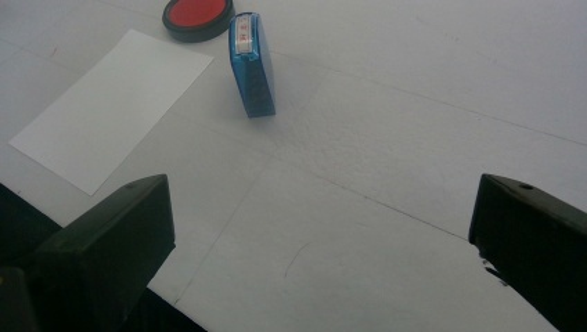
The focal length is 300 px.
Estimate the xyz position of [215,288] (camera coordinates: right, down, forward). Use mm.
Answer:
(-45, 71, 173)

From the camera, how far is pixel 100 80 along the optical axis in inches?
10.61

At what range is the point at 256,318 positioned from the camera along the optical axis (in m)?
0.163

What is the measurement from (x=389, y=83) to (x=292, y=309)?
0.173m

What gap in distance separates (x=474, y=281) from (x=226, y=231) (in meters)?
0.143

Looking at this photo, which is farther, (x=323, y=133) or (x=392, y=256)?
(x=323, y=133)

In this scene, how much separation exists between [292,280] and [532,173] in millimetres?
160

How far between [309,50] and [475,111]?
0.453 feet

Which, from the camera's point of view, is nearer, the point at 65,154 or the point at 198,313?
the point at 198,313

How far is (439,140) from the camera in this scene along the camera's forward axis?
20.2cm

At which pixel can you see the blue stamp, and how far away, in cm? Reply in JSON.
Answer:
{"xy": [251, 64], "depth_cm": 18.7}

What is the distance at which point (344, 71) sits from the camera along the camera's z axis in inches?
9.52

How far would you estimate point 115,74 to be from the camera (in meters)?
0.272

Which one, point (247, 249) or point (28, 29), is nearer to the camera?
point (247, 249)

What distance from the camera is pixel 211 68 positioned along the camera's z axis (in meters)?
0.261

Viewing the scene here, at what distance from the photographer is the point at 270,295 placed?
168mm

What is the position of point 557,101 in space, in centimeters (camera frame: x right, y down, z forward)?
(18.3, -4.4, 20.6)

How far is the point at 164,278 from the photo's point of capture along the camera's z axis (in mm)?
179

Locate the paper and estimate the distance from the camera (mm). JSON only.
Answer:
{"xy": [110, 108], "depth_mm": 252}
